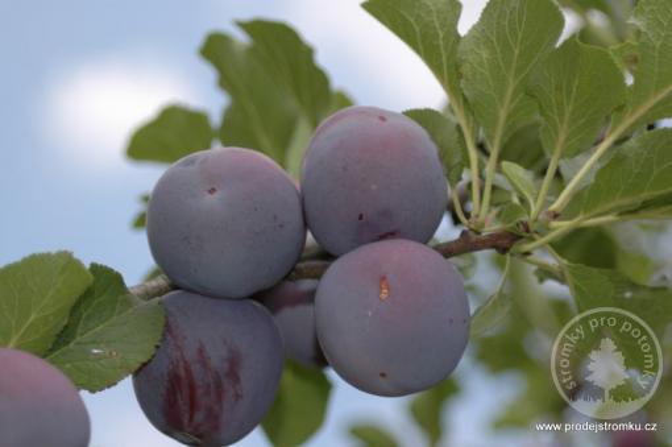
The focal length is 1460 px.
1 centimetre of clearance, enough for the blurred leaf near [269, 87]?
No

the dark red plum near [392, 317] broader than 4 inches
No

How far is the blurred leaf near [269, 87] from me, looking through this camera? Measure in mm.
516 millimetres

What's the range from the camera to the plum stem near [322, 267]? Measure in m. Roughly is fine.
0.41 metres

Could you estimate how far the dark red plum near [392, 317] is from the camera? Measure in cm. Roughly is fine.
37 centimetres

